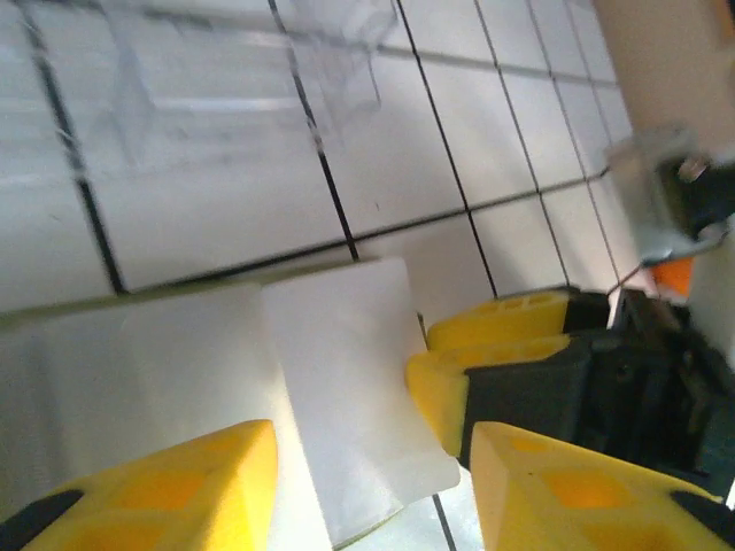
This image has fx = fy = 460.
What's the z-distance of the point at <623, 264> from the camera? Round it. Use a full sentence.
The depth of the point at <623, 264> is 43 centimetres.
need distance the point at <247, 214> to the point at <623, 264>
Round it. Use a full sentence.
The actual distance between the point at <247, 214> and the point at <623, 264> is close to 38 centimetres.
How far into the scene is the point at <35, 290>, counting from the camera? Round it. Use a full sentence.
The range from the camera to the point at <35, 290> is 13 centimetres.
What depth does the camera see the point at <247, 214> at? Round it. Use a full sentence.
Relative to the camera, the point at <247, 214> sits at a depth of 18 centimetres.
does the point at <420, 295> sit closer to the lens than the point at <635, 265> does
yes
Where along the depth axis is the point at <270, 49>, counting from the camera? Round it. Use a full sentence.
The point at <270, 49> lies at roughly 20 centimetres from the camera.
